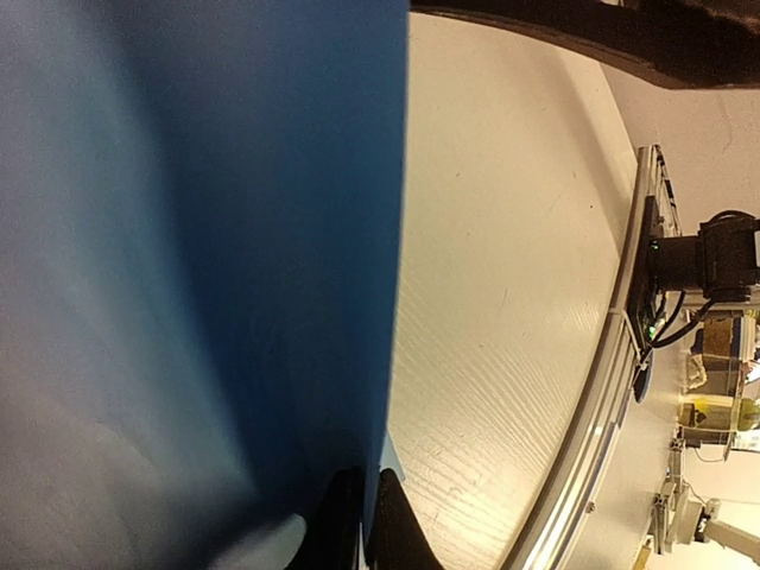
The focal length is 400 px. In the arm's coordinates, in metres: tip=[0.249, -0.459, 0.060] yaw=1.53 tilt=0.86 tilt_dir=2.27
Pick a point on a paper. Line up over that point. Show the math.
Paper: at (203, 263)
Spot straight below the gripper: (279, 436)
Gap right in the picture ≈ -0.026 m
Gap up in the picture ≈ 0.059 m
Picture right, in the arm's axes = (cos(yaw), sin(yaw)) = (cos(1.53), sin(1.53)) = (0.041, 0.999)
Picture up, in the arm's axes = (-sin(yaw), cos(yaw)) = (-0.999, 0.041)
Move = gap right * picture right + gap up * picture up = -0.026 * (0.041, 0.999) + 0.059 * (-0.999, 0.041) = (-0.060, -0.024) m
Goal = tip + move = (0.249, -0.459) + (-0.060, -0.024) = (0.189, -0.483) m
Distance to move = sqrt((-0.060)^2 + (-0.024)^2) = 0.065 m
Lined up already (within 0.02 m)? 0.065 >= 0.02, so no
